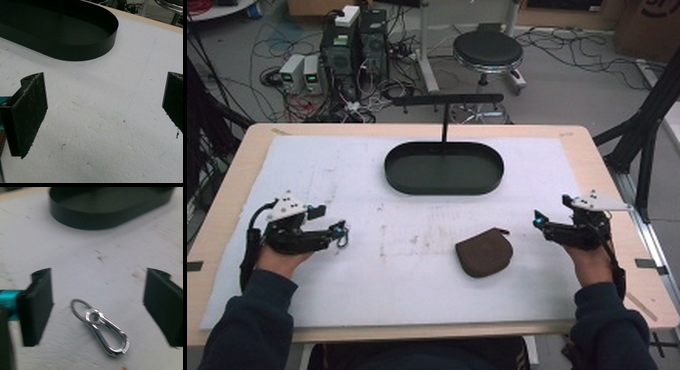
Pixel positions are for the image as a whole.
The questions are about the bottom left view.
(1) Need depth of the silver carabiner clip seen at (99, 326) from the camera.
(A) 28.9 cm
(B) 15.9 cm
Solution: B
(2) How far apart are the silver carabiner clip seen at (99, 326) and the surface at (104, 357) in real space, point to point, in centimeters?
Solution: 2.8 cm
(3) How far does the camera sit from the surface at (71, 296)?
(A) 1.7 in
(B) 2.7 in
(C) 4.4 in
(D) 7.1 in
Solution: D
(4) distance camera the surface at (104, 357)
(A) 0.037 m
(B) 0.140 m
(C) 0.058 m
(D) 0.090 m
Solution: B
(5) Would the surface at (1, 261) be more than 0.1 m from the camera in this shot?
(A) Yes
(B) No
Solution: A
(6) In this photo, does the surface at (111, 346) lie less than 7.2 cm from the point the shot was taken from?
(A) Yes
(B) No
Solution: B
